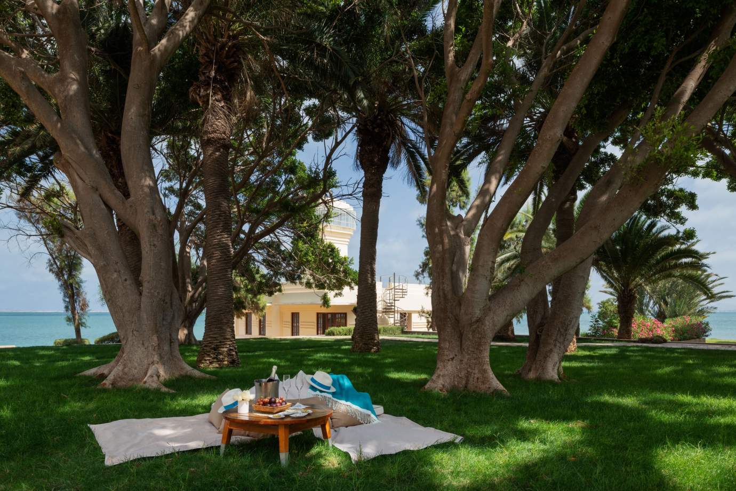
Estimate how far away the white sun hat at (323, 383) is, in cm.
596.1
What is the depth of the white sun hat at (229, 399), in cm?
542.6
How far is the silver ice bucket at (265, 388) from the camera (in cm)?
496.1
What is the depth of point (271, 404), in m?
4.68
